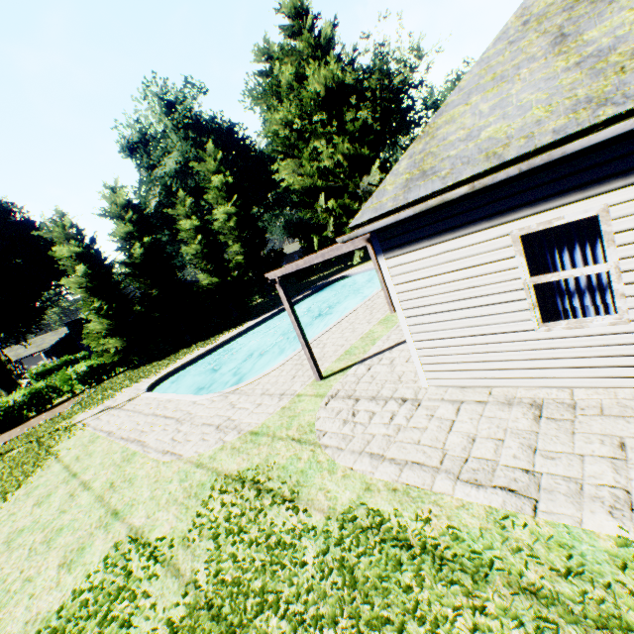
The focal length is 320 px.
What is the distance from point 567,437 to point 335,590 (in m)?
3.34

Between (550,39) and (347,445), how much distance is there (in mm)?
6822

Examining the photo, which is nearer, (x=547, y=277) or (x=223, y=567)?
(x=223, y=567)

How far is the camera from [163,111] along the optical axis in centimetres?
3491

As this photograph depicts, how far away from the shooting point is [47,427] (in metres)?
16.2

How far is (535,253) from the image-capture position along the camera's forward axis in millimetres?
4711

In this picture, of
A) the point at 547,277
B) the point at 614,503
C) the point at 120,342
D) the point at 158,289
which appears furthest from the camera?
the point at 158,289

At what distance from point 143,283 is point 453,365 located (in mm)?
27234

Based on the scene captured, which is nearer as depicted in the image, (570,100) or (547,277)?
(570,100)

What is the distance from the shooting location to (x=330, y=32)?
2936 centimetres

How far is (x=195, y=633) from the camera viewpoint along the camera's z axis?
134 inches

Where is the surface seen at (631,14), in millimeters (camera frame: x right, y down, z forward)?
(3692, -3552, 3721)

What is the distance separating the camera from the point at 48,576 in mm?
5340

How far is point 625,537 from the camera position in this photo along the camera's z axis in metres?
2.79

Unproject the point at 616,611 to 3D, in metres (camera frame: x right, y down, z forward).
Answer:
(2.28, 2.25, 2.42)

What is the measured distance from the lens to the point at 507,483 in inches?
147

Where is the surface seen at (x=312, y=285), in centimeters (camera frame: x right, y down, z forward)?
(-44, -310, 3147)

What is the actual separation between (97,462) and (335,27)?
37.6 m

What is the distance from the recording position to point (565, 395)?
4.70 meters

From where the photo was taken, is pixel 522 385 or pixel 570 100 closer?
pixel 570 100

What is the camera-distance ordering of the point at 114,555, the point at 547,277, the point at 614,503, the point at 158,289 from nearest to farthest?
1. the point at 614,503
2. the point at 547,277
3. the point at 114,555
4. the point at 158,289

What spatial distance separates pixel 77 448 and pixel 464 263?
13649 millimetres

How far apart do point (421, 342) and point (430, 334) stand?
263 mm
